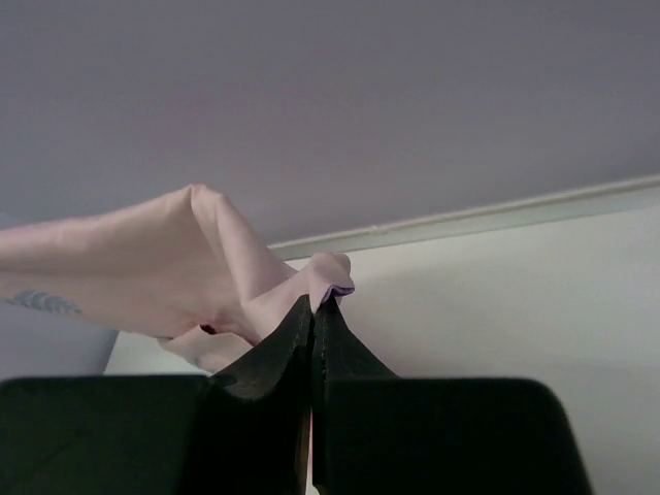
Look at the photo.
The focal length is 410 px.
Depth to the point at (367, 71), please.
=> 0.320m
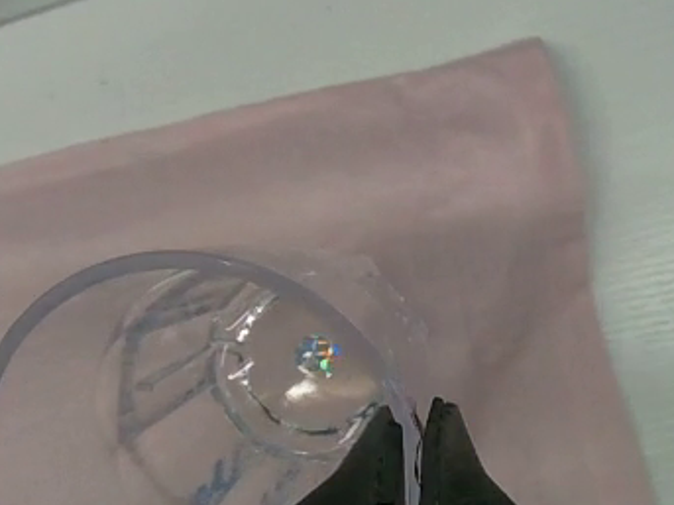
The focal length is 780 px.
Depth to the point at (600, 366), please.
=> 0.271m
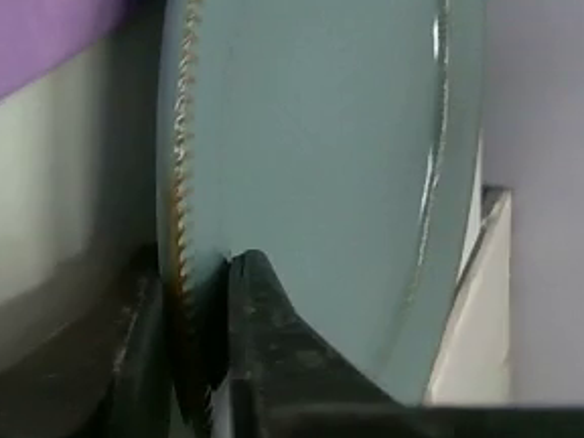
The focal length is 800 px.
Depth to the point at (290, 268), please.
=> 0.184m
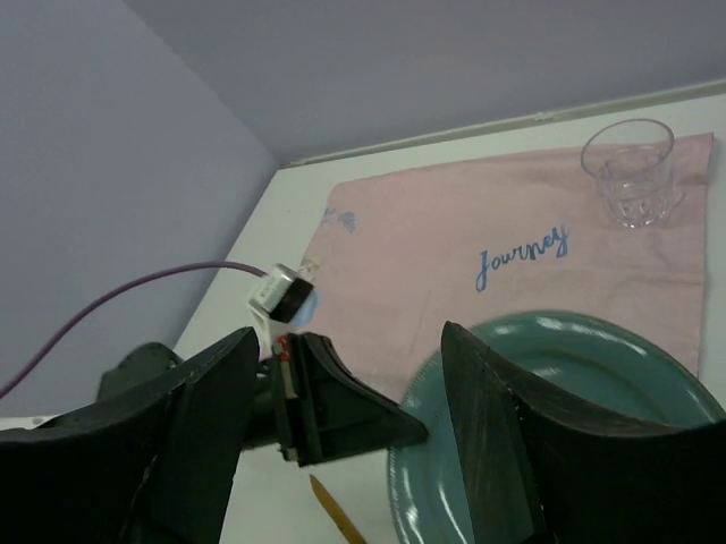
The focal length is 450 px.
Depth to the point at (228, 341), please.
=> 0.125m
